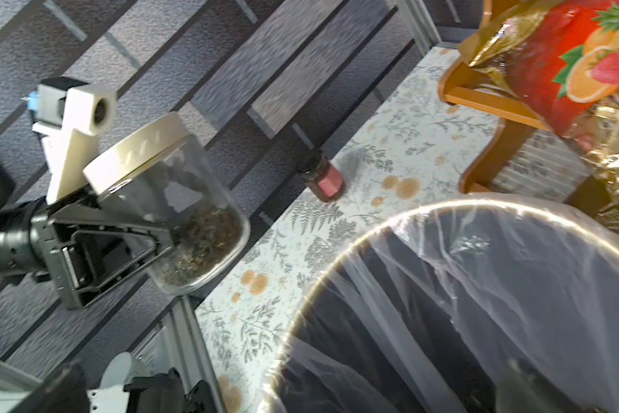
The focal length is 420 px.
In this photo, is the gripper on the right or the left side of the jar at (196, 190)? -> right
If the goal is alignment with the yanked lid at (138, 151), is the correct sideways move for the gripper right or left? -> left
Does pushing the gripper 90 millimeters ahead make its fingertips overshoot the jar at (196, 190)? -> nope
